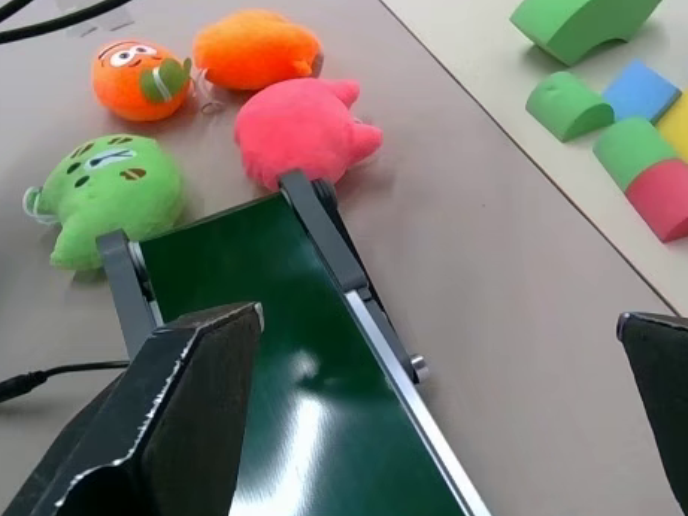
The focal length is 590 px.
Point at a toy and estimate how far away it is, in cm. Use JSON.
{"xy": [141, 78], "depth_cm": 42.8}
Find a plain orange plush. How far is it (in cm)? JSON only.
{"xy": [255, 49], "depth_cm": 45.3}
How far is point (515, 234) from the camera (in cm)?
38.1
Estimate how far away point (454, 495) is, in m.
0.218
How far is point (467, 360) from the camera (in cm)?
32.3
